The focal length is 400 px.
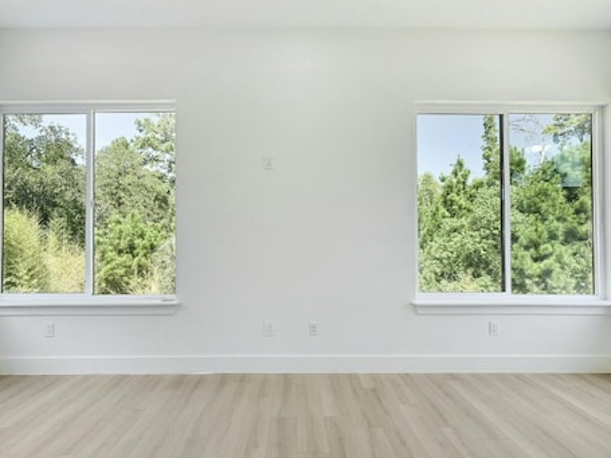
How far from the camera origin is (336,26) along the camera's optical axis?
11.1 ft

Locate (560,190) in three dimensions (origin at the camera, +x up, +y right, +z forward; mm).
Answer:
(345, 2271, 3556)

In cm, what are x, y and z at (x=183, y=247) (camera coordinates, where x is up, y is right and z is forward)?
(-16, -104, 340)

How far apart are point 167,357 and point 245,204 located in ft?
4.74

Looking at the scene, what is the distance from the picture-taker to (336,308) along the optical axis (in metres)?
3.39

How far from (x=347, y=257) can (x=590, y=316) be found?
83.8 inches

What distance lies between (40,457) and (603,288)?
14.1ft

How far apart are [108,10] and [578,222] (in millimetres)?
4299

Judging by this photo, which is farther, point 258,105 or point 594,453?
point 258,105

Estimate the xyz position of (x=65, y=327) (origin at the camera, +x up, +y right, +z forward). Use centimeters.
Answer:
(-82, -201, 336)

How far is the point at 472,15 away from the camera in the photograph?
10.5ft

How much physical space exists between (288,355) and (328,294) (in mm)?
609

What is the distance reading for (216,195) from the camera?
3.40m

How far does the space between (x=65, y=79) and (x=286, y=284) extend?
8.40ft

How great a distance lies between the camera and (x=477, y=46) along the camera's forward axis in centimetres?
346

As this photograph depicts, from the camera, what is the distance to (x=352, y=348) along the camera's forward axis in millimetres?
3372

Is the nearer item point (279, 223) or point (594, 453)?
point (594, 453)

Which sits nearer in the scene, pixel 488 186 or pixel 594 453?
pixel 594 453

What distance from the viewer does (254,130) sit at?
342 centimetres

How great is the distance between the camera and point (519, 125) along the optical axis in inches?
141

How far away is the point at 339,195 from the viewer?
11.2ft
